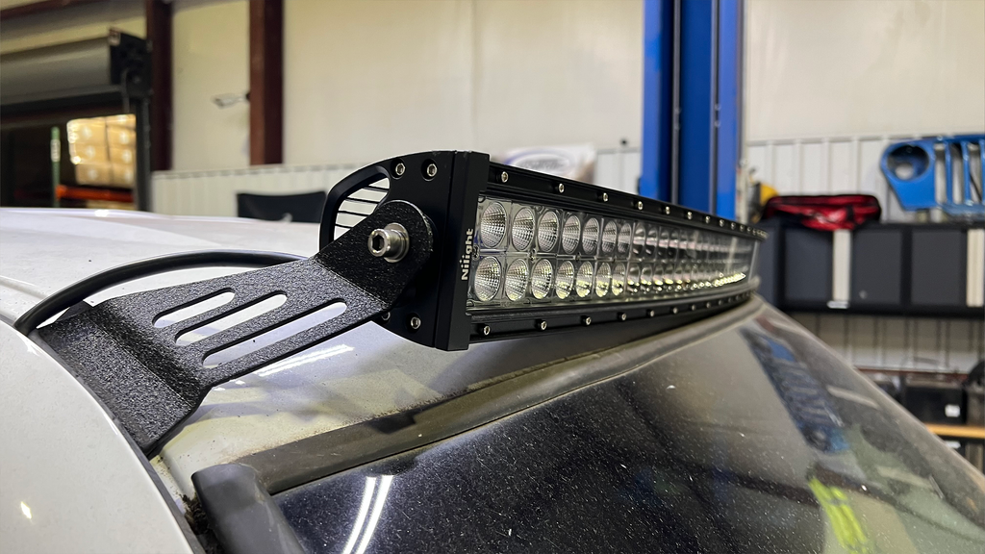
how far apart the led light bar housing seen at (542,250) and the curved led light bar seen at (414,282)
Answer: About 0.13m.
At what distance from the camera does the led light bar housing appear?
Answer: About 0.60m.
